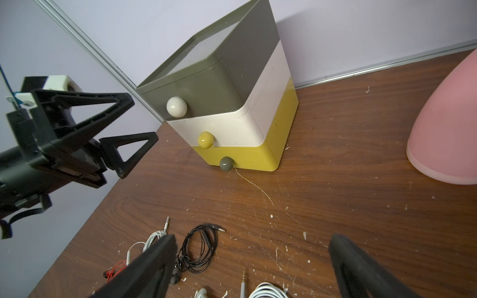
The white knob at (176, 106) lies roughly 212 mm from the fingertips.
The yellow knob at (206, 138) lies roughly 219 mm from the fingertips.
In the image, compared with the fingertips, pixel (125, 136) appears higher.
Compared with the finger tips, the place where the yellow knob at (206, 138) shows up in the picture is higher.
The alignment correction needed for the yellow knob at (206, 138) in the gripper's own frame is 72 mm to the left and 25 mm down.
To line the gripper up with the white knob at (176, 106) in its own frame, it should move 105 mm to the left and 33 mm up.
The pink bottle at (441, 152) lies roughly 238 mm from the fingertips.
